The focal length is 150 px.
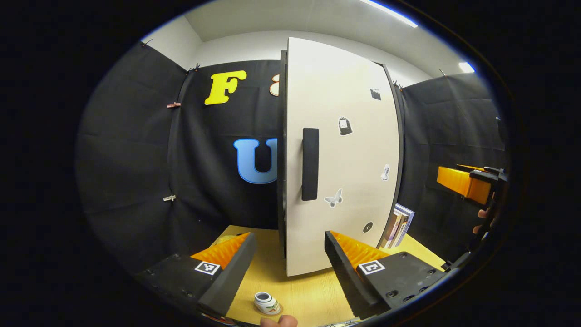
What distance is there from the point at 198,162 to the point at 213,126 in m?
0.301

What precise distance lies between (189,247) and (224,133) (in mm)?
1074

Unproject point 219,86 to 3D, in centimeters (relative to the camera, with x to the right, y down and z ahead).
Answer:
(-50.1, -64.1, 80.1)

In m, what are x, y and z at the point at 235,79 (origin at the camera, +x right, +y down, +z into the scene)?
(-0.387, -0.694, 0.810)

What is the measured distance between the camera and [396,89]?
83.8cm

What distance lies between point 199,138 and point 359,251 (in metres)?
1.034

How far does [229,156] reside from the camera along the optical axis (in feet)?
2.855

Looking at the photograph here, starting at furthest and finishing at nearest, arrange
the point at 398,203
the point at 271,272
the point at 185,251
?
the point at 398,203, the point at 185,251, the point at 271,272

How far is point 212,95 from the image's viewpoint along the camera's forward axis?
0.804 metres

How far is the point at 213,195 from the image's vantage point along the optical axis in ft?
2.929

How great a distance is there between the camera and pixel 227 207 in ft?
2.991

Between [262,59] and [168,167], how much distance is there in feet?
3.711

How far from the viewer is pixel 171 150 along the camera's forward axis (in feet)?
2.480

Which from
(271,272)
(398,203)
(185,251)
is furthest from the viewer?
(398,203)

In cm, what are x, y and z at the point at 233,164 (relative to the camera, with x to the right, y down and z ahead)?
(-36.0, -1.1, 87.8)

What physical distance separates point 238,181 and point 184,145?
1.642 ft

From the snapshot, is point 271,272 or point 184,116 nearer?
point 271,272

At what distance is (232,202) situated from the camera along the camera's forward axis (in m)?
0.909

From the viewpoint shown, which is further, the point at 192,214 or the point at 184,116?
the point at 192,214

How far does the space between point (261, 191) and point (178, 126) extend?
800mm

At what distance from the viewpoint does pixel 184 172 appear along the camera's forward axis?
32.58 inches

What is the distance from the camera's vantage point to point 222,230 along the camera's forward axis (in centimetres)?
93.3

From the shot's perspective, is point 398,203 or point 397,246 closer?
point 397,246
